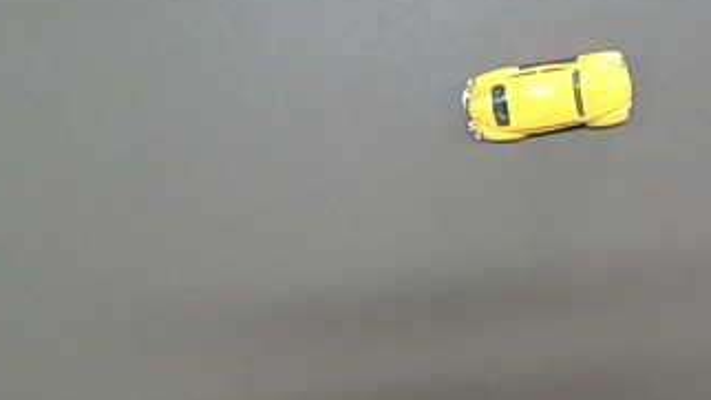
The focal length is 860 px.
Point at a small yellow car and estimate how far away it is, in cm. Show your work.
Location: (586, 89)
Edge pixels: (465, 109), (629, 85)
Span in the image = sqrt((629 - 465)^2 + (109 - 85)^2) = 166 px
Actual span: about 10.8 cm
Distance = focal length * actual span / span in the image = 860 * 10.8 / 166 = 56.0 cm
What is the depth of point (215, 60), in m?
0.567
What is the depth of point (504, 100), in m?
0.558
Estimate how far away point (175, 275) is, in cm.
59.1
